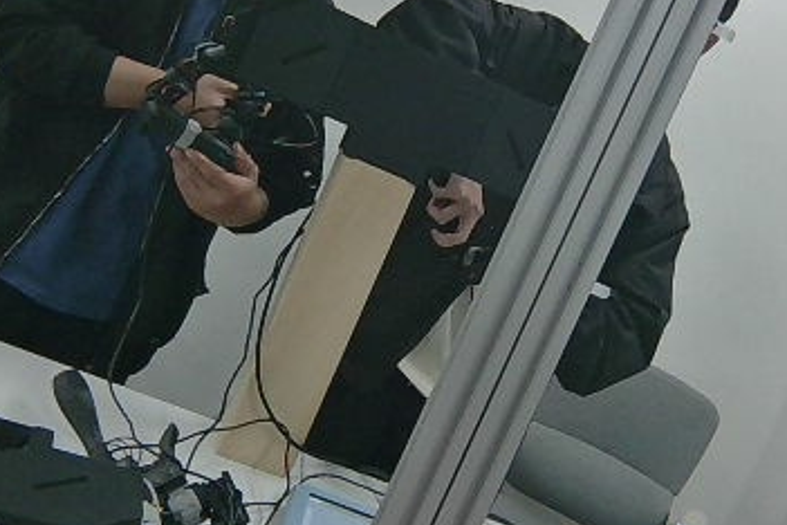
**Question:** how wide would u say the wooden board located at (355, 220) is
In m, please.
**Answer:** 0.097 m

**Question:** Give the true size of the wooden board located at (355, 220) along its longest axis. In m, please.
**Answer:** 0.390 m

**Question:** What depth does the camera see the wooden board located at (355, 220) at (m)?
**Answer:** 1.241 m

